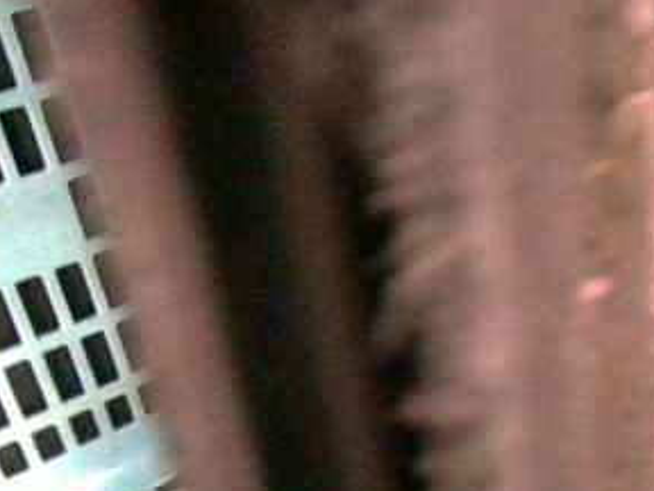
real distance pixel (x=112, y=451) to pixel (x=48, y=287) - 6.9 centimeters
distance between pixel (x=66, y=305) and pixel (x=60, y=346) - 1.5 centimeters
range to pixel (x=66, y=305) - 34.3 centimeters
